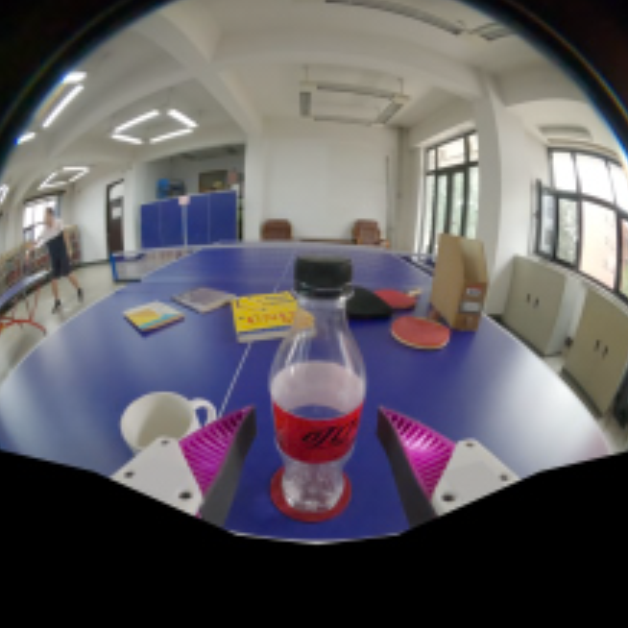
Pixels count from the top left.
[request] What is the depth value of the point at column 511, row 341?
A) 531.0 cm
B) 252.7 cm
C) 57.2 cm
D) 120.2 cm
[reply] C
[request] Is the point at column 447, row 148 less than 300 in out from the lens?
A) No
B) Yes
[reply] B
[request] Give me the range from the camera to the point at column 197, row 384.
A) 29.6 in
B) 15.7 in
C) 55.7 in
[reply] B
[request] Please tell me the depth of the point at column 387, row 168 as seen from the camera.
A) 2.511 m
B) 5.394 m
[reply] B
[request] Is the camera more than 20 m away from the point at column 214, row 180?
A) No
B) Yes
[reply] A
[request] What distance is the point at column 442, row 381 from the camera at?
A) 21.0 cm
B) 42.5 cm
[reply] B
